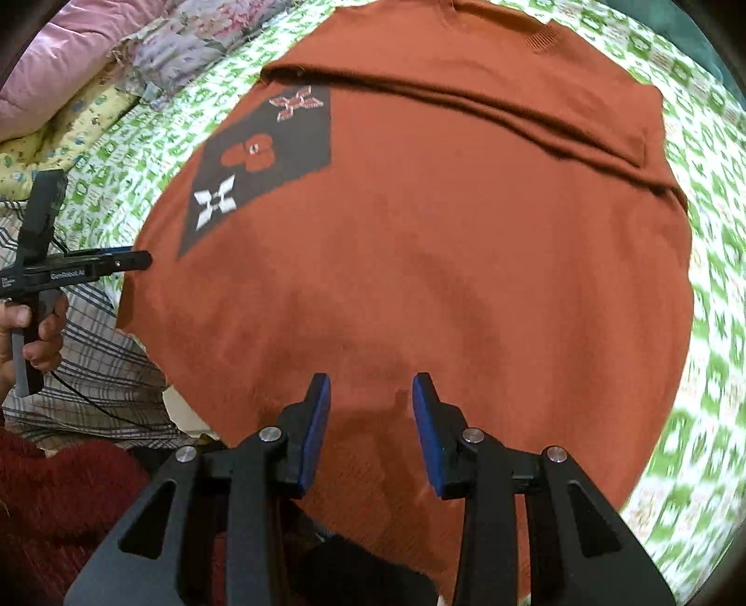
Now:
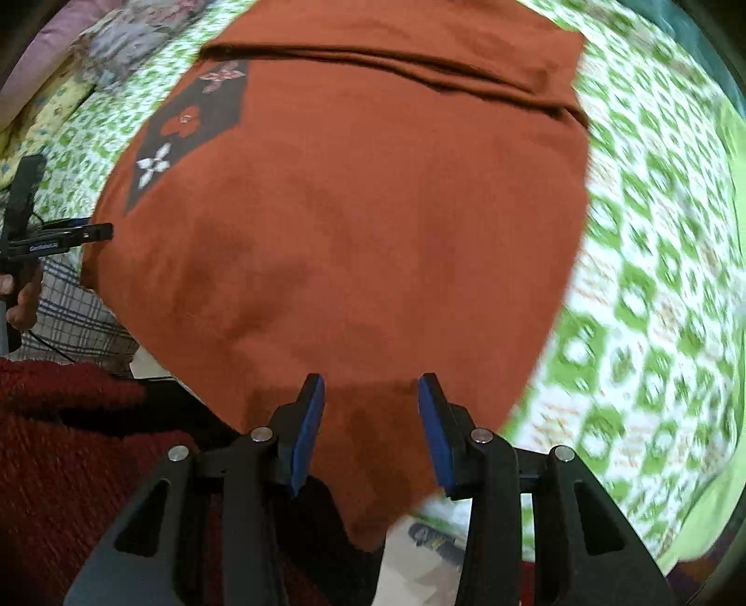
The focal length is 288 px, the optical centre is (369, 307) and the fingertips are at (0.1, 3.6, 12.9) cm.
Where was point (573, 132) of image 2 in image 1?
[677, 213]
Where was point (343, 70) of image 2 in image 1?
[447, 116]
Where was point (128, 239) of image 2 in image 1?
[182, 290]
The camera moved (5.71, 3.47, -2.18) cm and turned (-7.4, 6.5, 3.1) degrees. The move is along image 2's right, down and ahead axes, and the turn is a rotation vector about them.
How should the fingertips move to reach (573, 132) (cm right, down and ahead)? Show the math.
Match in image 1: (677, 213)
Lens distortion: too large to triangulate
Depth by eye ≈ 14.4 cm
Right of the camera ≈ 15.3 cm
Down from the camera ≈ -13.2 cm
From the fingertips = (right, down, depth) − fingertips = (15.3, -13.2, 14.4) − (0.1, 3.6, 12.9) = (15.2, -16.8, 1.5) cm
If I closed now, would that point be between the fingertips? no
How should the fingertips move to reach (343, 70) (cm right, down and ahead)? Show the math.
Match in image 1: (447, 116)
Lens distortion: too large to triangulate
Depth by eye ≈ 19.6 cm
Right of the camera ≈ -2.3 cm
Down from the camera ≈ -21.7 cm
From the fingertips = (right, down, depth) − fingertips = (-2.3, -21.7, 19.6) − (0.1, 3.6, 12.9) = (-2.4, -25.3, 6.7) cm
If I closed now, would that point be between the fingertips? no
